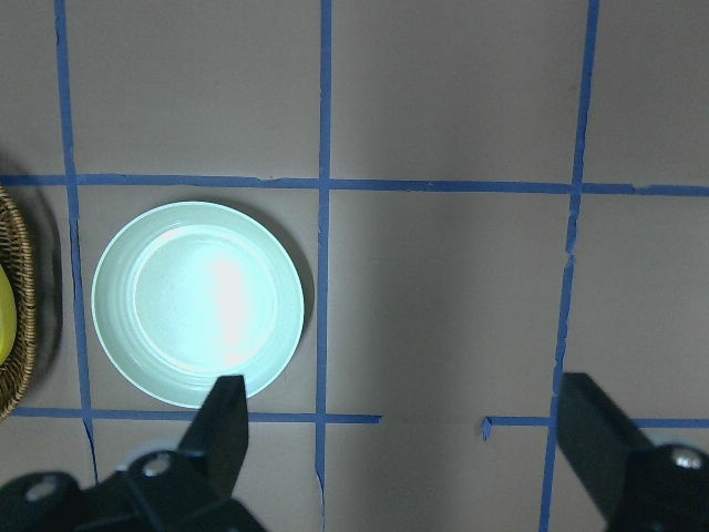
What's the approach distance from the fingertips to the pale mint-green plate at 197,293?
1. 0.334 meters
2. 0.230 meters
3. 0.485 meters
1. 0.334 meters
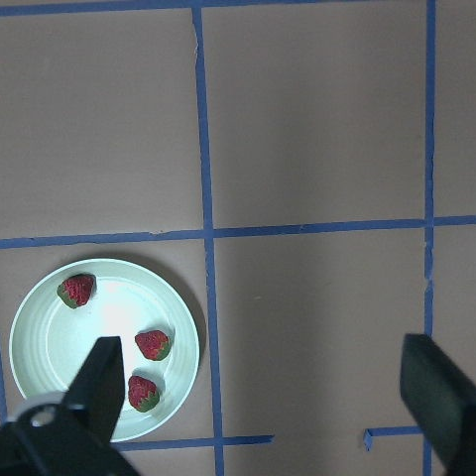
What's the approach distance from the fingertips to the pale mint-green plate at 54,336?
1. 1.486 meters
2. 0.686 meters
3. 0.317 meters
3. 0.317 meters
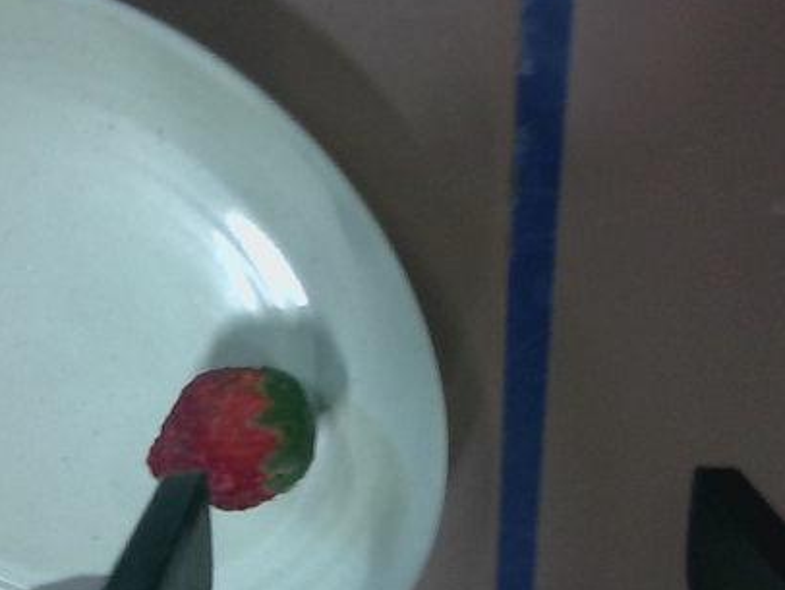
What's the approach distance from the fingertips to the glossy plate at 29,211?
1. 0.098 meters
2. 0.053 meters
2. 0.053 meters
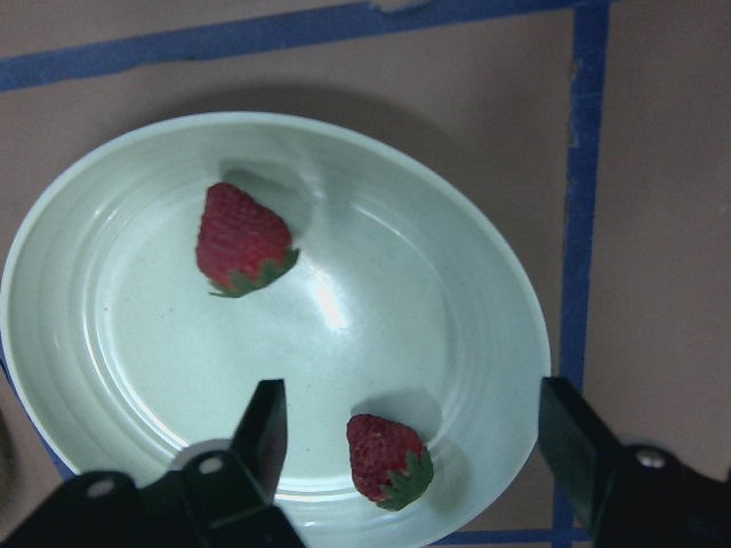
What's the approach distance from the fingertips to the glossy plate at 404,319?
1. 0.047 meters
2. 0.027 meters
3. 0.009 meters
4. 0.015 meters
1. 0.047 meters
